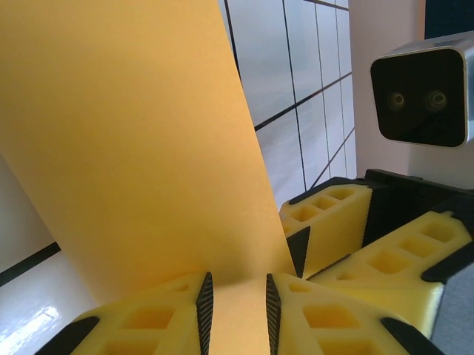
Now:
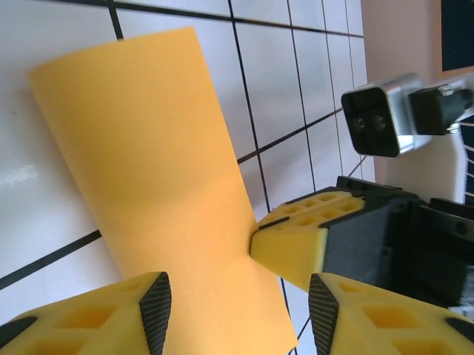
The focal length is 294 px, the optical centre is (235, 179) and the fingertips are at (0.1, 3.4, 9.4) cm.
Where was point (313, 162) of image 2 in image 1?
[302, 143]
